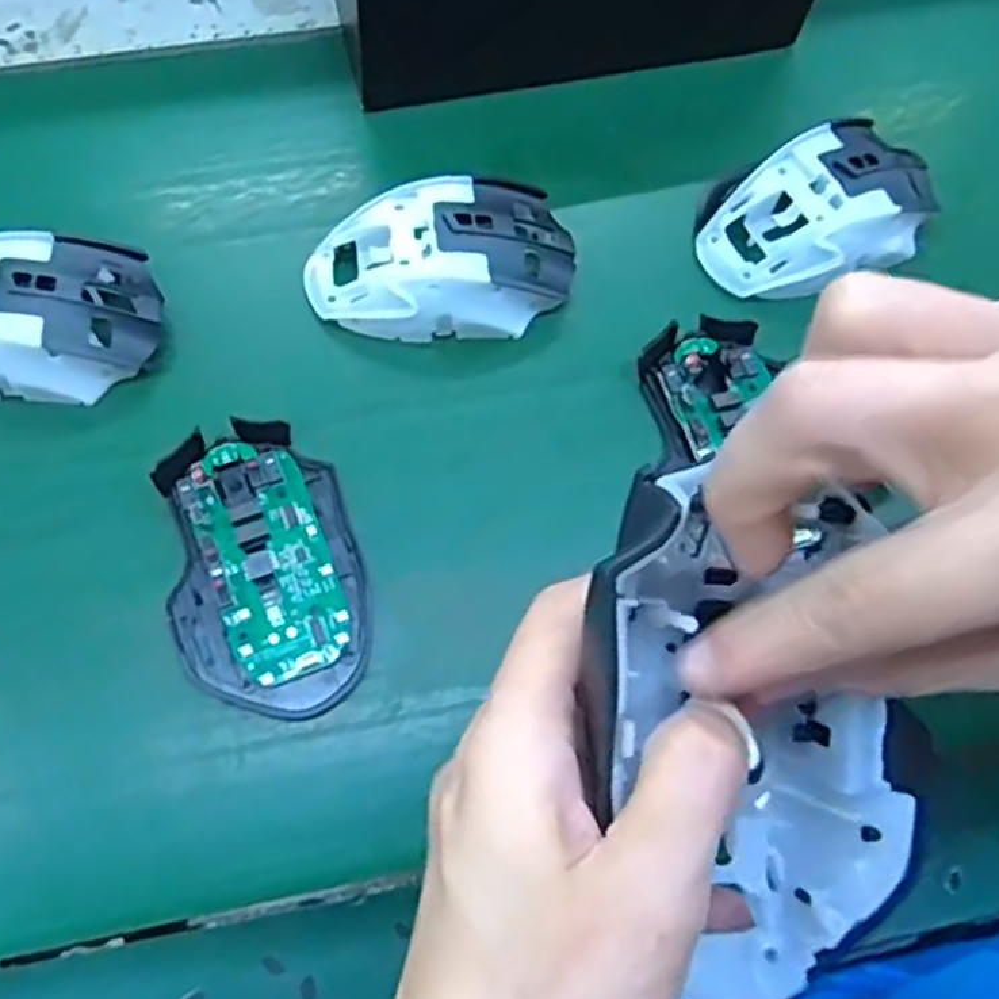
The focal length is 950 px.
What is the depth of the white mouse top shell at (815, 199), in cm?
42.7
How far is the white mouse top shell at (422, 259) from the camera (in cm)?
41.3
